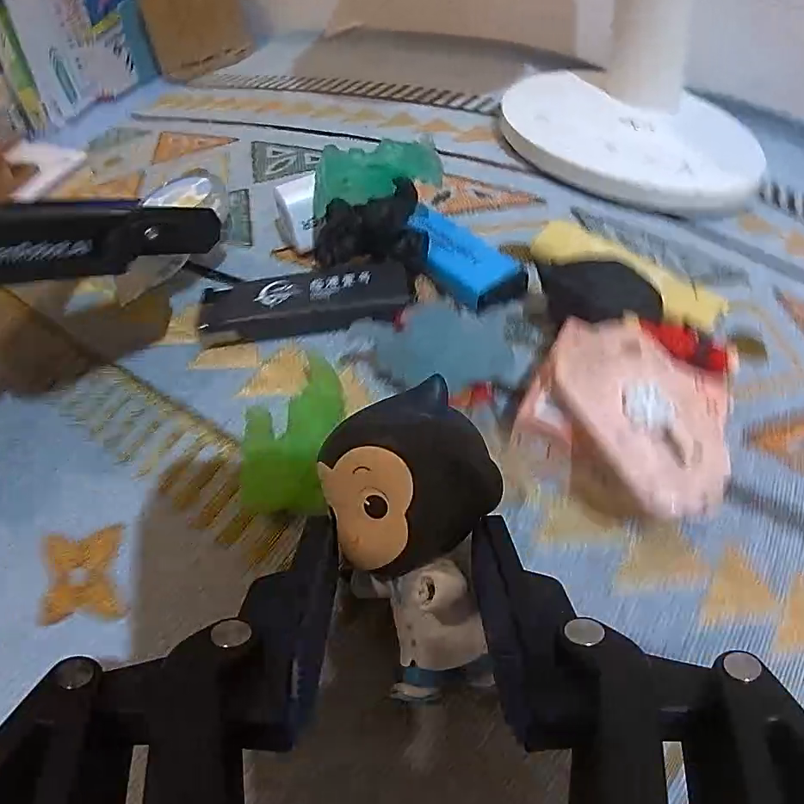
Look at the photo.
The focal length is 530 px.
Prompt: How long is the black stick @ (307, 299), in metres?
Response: ~0.080 m.

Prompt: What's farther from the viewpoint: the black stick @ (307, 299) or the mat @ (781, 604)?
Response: The black stick.

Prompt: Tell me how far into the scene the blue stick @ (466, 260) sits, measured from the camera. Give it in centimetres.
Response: ~18.9 cm.

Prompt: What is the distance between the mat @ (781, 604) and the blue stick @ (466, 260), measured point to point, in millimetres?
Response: ~157 mm.

